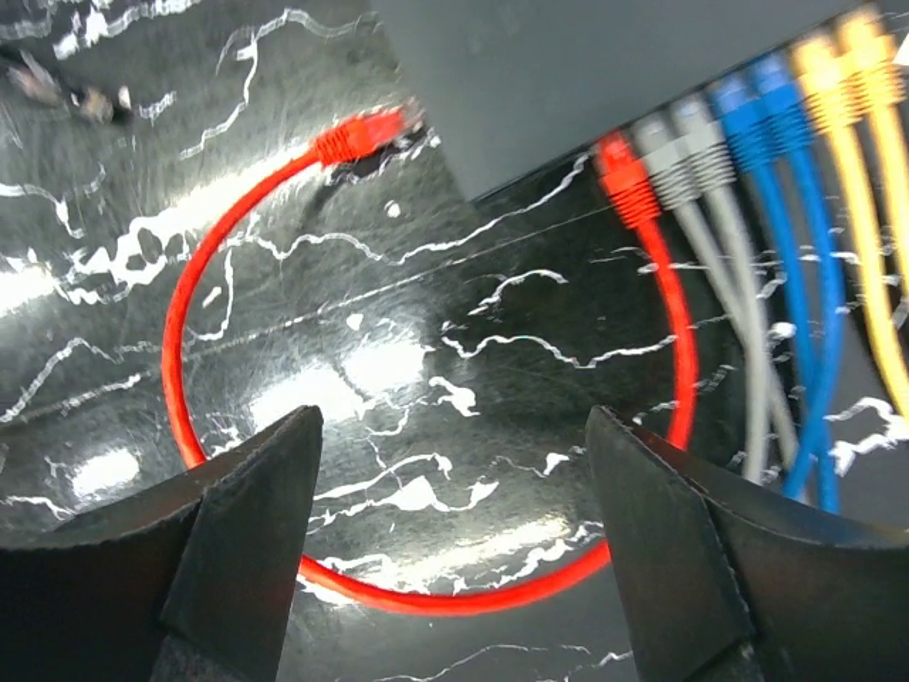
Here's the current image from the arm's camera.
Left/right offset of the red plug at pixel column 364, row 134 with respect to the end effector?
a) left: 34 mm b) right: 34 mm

a)

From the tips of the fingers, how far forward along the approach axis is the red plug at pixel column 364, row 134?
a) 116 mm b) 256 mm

a)

